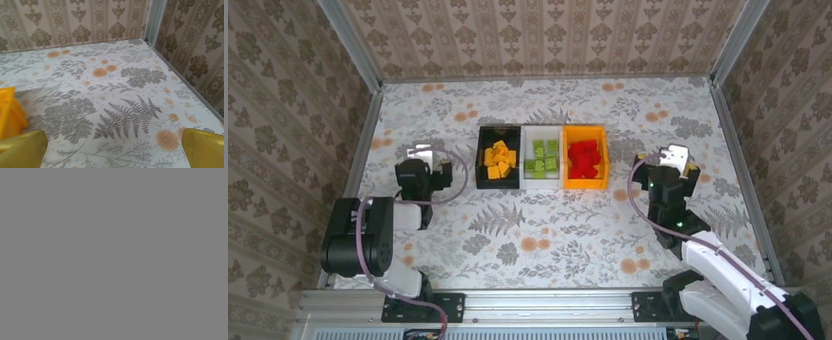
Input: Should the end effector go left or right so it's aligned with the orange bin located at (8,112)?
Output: left
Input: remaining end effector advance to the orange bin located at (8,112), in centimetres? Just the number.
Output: 9.6
